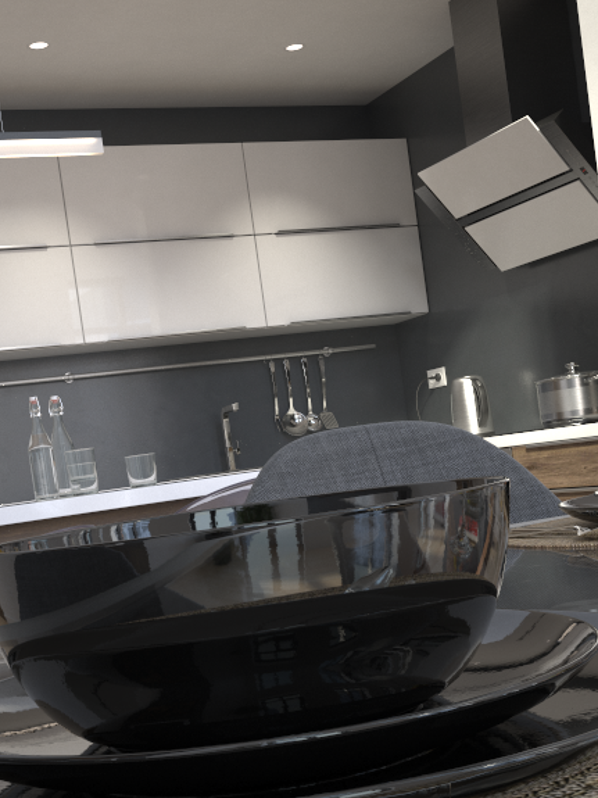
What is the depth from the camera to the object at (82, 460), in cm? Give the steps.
Edge pixels: (31, 454), (154, 454)
Physical size parallel to the image plane ≈ 31.2 cm
Size in pixels = 154 - 31 = 123 px
Focal length ≈ 1230 px
Depth = focal length × physical size / size in pixels = 1230 × 31.2 / 123 = 312.0 cm
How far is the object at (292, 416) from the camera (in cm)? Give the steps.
Edge pixels: (285, 357), (299, 437)
Physical size parallel to the image plane ≈ 37.5 cm
Size in pixels = √((299 - 285)² + (437 - 357)²) = 81 px
Depth = focal length × physical size / size in pixels = 1230 × 37.5 / 81 = 569.4 cm
